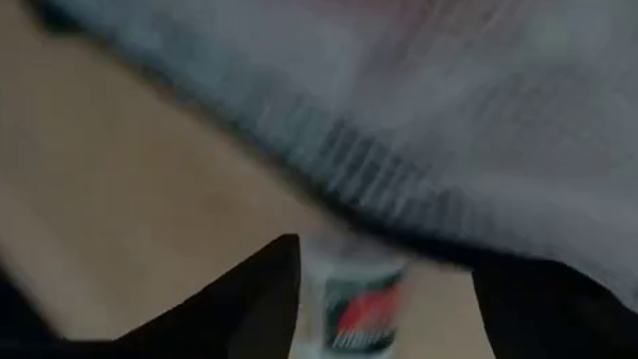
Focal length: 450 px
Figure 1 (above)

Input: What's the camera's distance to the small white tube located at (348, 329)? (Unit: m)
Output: In this image, the depth of the small white tube located at (348, 329) is roughly 0.144 m.
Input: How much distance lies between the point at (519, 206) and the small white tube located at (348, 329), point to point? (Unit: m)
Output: From the point at (519, 206) to the small white tube located at (348, 329) it is 0.067 m.
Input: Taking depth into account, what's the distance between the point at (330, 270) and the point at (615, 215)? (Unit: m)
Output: The direct distance between the point at (330, 270) and the point at (615, 215) works out to 0.087 m.
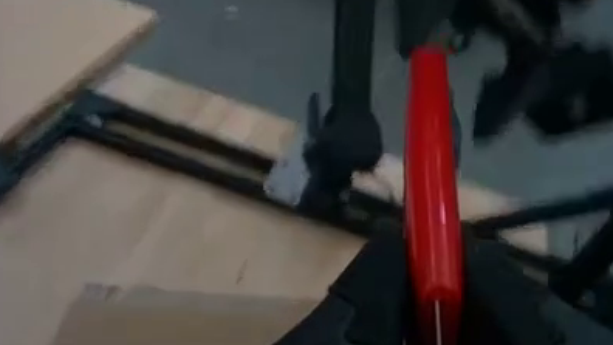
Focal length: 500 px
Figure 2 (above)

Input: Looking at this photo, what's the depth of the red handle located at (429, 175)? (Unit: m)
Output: The depth of the red handle located at (429, 175) is 0.101 m.
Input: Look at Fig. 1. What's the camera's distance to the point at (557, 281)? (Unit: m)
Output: The point at (557, 281) lies at roughly 0.078 m from the camera.
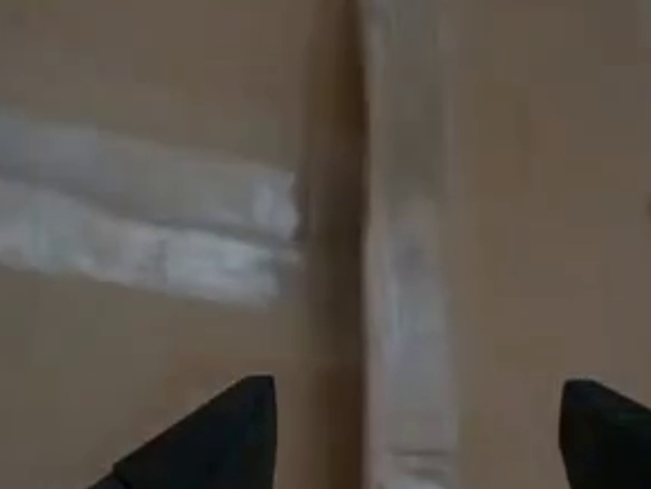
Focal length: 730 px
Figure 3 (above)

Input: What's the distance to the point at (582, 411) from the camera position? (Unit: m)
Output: The point at (582, 411) appears at a camera distance of 0.095 m.
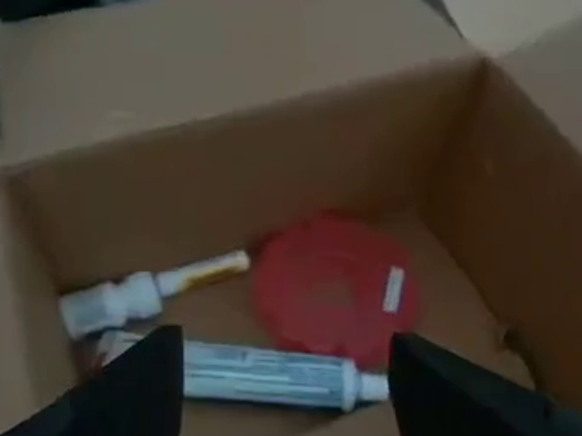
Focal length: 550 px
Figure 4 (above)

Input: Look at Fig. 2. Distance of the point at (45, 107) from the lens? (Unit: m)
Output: From the look of it, the point at (45, 107) is 0.751 m from the camera.
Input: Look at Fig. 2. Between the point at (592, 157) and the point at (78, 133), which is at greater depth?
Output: Of the point at (592, 157) and the point at (78, 133), the one sitting further away is the point at (592, 157).
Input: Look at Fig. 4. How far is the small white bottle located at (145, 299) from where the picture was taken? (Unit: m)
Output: Relative to the camera, the small white bottle located at (145, 299) sits at a depth of 0.394 m.
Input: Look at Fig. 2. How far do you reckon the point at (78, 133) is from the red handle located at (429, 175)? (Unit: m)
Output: The 3D distance between the point at (78, 133) and the red handle located at (429, 175) comes to 0.722 m.
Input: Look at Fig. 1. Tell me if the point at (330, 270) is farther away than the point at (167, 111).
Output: No.
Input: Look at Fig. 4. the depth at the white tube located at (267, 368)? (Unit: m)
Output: The white tube located at (267, 368) appears at a camera distance of 0.361 m.
